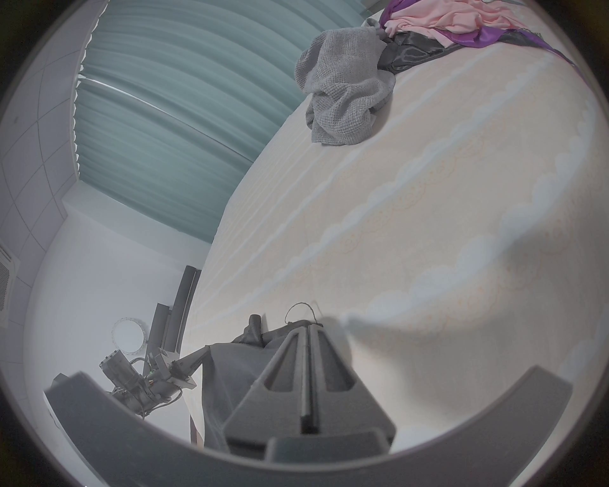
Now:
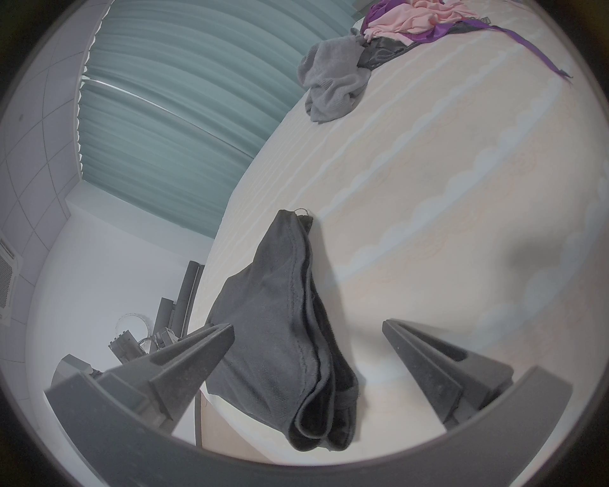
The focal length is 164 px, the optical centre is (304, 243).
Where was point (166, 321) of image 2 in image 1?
[161, 327]
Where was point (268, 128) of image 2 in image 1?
[269, 132]
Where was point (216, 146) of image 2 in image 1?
[213, 150]
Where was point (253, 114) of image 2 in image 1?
[252, 117]
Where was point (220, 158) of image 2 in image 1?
[218, 162]
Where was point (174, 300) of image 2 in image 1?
[170, 305]
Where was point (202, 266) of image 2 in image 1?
[198, 272]
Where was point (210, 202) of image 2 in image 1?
[207, 207]
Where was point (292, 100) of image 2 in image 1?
[294, 102]
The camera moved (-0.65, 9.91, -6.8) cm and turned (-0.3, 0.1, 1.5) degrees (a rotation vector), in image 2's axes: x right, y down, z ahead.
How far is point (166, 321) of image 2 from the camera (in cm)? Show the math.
Same point in image 1: (161, 327)
Lens distortion: too large to triangulate
Depth by eye ≈ 156.2 cm
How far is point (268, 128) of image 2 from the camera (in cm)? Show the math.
Same point in image 1: (269, 132)
Lens distortion: too large to triangulate
Depth by eye ≈ 127.5 cm
